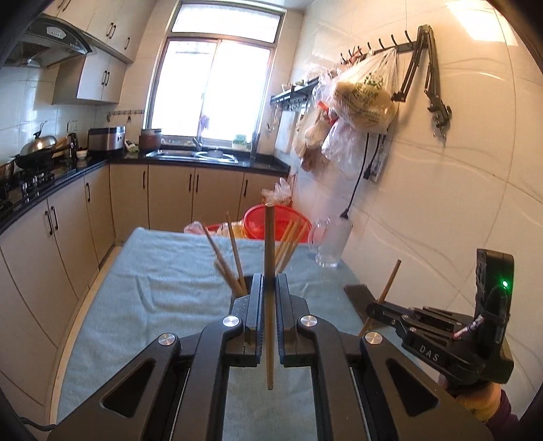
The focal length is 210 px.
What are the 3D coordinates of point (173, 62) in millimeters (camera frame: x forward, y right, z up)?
(1443, -968, 1643)

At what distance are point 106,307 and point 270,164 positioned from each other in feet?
5.398

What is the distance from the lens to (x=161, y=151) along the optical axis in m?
1.620

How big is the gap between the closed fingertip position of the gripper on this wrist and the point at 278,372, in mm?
276

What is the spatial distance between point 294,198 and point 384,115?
0.949 metres

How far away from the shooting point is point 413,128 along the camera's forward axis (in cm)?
50.7

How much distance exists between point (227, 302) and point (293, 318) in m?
0.383

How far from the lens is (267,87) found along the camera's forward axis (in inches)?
67.04

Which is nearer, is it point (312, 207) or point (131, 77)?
point (312, 207)

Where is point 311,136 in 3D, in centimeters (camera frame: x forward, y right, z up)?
(101.0, 21.5, 46.7)

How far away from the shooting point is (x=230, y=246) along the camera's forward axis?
24.86 inches

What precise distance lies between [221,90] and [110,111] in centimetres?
116.6

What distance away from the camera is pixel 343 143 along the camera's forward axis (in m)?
0.766

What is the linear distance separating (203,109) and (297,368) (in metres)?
2.114

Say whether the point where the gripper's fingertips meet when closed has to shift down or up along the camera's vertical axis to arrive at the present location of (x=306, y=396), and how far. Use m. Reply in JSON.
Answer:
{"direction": "down", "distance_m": 0.249}

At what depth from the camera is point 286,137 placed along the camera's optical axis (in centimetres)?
162.4

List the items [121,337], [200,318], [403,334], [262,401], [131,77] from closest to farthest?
[403,334], [262,401], [121,337], [200,318], [131,77]

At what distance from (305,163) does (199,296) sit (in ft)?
3.230

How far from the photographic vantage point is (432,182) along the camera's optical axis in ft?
1.511

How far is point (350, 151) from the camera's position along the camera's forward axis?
769 millimetres

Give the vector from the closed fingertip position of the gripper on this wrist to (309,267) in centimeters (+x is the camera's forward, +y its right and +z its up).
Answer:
(48.7, 11.8, -9.2)

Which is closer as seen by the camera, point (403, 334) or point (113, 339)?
point (403, 334)

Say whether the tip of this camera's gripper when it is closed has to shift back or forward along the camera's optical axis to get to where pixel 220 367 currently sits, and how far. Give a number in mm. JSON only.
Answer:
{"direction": "back", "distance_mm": 76}

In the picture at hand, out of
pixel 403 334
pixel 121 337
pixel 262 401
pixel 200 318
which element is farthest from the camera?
pixel 200 318

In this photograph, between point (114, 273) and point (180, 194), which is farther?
point (180, 194)

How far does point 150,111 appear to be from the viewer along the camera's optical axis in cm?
159.1

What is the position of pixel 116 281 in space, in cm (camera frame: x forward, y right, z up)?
(37.6, -35.5, -12.8)
